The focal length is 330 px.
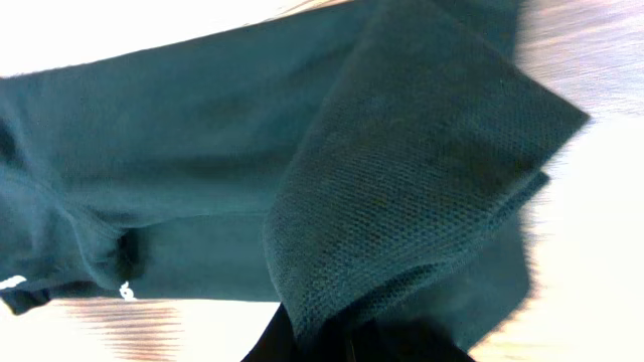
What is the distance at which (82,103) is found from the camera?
0.22 metres

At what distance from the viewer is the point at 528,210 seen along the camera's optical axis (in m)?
0.17

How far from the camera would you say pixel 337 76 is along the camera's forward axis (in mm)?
163

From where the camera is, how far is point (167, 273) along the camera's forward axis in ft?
0.84

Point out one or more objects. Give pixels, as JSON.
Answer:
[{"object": "cloth", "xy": [403, 171]}]

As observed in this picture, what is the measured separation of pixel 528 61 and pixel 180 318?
12.28 inches

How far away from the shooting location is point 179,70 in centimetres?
19.1

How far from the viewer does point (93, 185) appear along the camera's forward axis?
8.89 inches

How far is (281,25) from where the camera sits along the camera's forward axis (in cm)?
16.7

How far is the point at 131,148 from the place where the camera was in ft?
0.72

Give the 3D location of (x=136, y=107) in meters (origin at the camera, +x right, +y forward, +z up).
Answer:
(-0.117, 0.208, 0.047)

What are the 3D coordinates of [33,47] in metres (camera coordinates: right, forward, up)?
(-0.194, 0.220, 0.090)

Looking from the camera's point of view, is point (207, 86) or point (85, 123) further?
point (85, 123)

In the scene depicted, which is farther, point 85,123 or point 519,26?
point 85,123

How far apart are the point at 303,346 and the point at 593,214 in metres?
0.17

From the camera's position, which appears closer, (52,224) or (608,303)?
(608,303)

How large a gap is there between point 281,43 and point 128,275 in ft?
0.73

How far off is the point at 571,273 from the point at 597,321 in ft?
0.12
